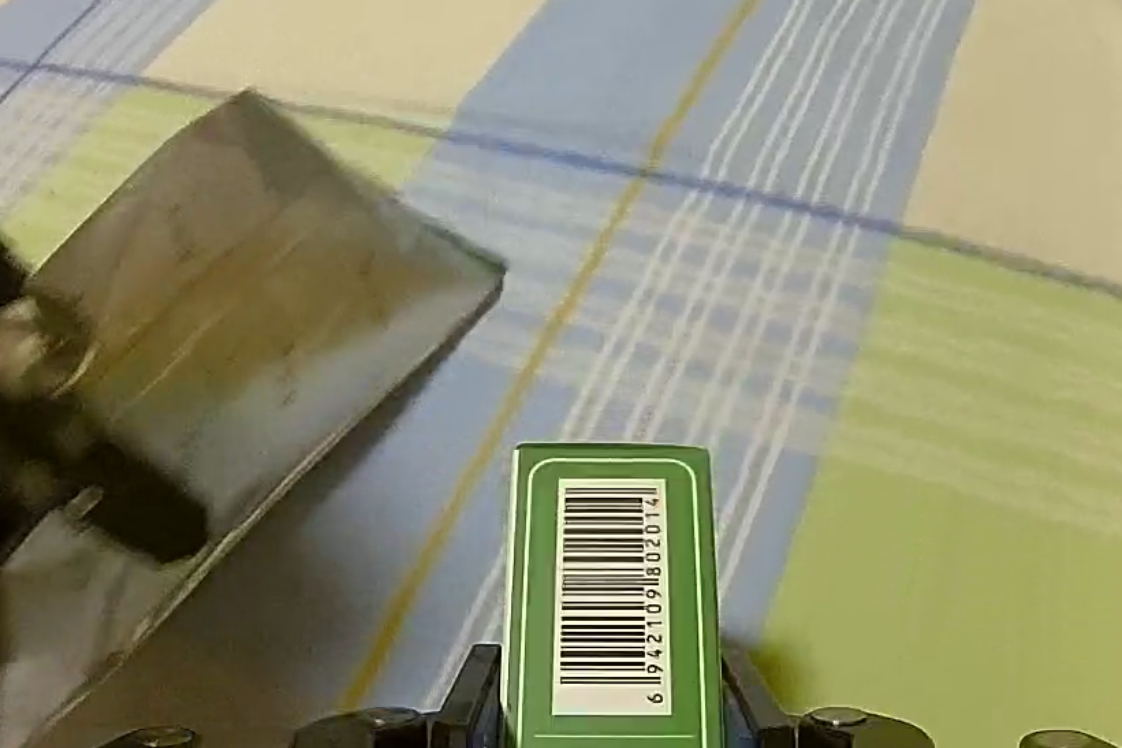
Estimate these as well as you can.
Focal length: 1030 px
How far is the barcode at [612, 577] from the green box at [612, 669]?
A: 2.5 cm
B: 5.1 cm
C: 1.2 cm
C
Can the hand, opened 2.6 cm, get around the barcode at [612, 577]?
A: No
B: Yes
B
